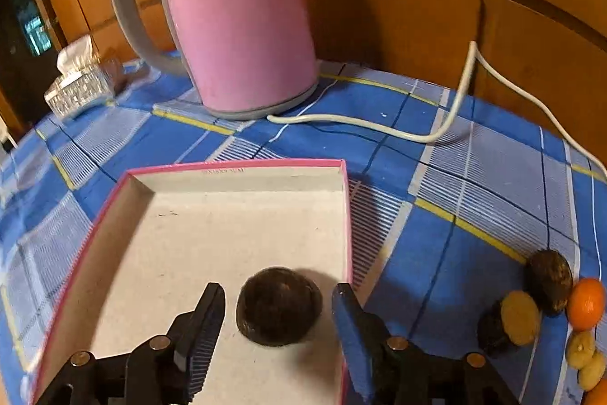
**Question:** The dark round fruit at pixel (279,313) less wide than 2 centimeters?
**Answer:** No.

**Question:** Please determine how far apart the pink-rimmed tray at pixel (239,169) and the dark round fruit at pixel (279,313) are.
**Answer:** 11.2 centimeters.

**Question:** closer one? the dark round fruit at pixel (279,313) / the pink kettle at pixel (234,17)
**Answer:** The dark round fruit.

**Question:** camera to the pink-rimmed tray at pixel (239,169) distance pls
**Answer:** 20.1 centimeters.

